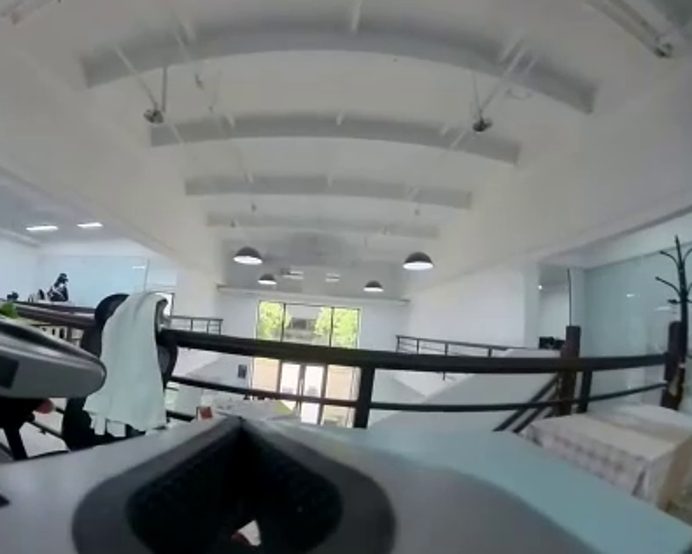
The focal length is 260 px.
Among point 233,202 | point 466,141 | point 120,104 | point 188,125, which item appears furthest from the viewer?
point 233,202

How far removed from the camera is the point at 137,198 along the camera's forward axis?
334.0 centimetres

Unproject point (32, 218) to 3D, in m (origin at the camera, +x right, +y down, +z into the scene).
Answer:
(-6.769, -1.554, 3.180)

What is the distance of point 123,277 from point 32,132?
412.5 cm

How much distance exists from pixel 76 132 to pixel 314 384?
8665 millimetres

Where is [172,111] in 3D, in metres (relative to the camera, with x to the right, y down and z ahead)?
(-2.202, -2.400, 2.828)

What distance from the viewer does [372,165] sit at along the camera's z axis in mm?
4660

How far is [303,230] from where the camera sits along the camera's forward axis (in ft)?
20.443

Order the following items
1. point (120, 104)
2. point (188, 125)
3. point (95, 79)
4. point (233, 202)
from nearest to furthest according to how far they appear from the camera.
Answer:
point (95, 79) < point (120, 104) < point (188, 125) < point (233, 202)

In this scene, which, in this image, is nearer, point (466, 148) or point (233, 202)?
point (466, 148)

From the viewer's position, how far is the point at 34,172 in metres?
1.486

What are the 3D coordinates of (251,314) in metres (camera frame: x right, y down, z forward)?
(-2.500, 1.021, 6.776)

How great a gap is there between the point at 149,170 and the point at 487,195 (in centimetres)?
624.9

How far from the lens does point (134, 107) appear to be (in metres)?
2.461

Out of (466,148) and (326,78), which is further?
(466,148)

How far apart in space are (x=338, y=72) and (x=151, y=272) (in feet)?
17.815

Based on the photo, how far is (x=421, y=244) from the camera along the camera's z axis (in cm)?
715.1

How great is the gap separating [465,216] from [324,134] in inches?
146.70

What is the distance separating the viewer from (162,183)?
12.820ft

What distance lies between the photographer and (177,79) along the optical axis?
2.347 meters

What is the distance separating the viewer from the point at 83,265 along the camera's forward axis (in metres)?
4.209

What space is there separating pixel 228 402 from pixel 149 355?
340 millimetres

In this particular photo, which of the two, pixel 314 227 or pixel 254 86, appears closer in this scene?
pixel 254 86
